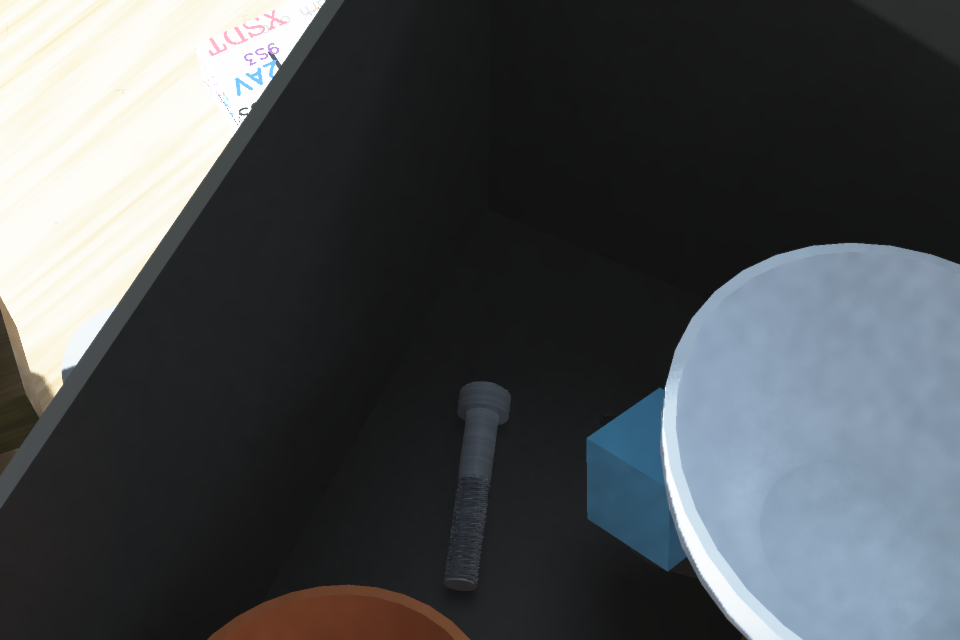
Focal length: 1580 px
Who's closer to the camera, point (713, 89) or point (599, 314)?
Point (713, 89)
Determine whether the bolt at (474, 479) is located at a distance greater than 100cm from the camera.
Nope
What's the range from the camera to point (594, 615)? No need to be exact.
Roughly 54cm
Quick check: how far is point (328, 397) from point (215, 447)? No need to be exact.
Roughly 9cm
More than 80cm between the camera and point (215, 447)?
Nope
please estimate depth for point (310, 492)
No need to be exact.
Roughly 55cm
